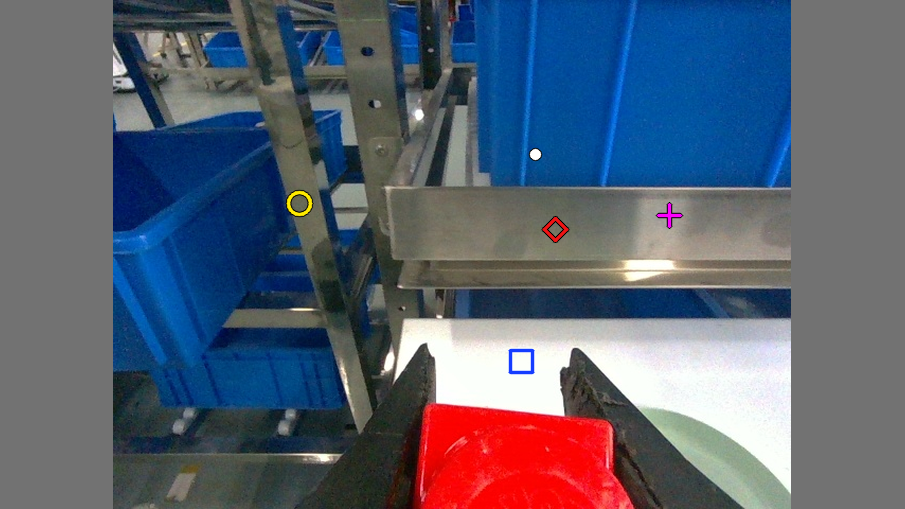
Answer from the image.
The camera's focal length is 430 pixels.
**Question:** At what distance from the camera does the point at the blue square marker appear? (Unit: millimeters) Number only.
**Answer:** 421

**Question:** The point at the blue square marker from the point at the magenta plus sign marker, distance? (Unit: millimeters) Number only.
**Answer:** 190

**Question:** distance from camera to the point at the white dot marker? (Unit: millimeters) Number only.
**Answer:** 333

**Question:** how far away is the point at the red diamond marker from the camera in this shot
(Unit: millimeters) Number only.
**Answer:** 354

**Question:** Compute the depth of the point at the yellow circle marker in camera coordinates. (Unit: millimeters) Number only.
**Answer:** 478

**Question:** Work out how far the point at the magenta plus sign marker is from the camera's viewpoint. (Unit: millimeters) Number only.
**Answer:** 346

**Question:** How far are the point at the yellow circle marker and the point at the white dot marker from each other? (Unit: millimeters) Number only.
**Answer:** 281

